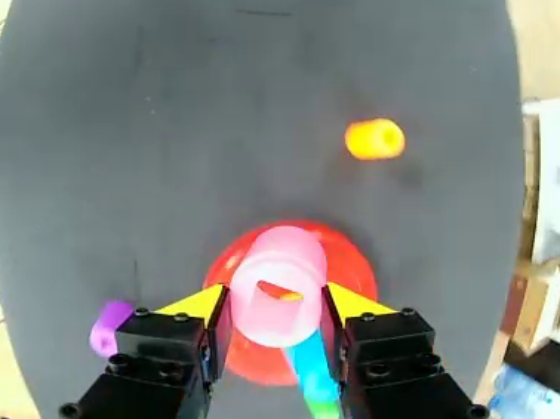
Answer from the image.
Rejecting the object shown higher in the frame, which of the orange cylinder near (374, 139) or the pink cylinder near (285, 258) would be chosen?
The pink cylinder
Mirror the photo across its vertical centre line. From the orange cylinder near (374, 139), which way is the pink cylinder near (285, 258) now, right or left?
Right
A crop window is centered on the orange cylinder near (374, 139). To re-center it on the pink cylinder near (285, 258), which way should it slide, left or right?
Left
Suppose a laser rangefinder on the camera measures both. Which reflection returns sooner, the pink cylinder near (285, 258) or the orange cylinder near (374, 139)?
The pink cylinder
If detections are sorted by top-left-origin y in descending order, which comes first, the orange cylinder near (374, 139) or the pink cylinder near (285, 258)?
The pink cylinder
